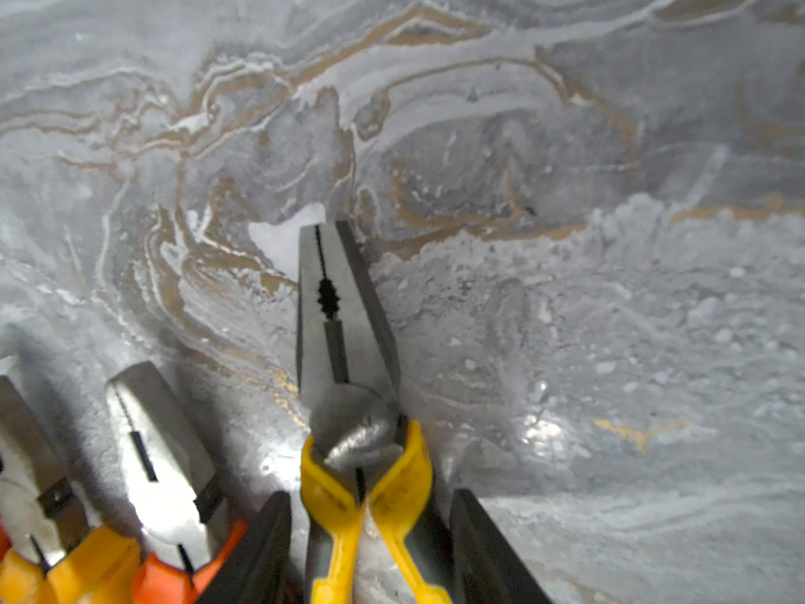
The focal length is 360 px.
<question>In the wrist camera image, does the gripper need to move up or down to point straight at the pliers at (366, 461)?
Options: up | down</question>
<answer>up</answer>
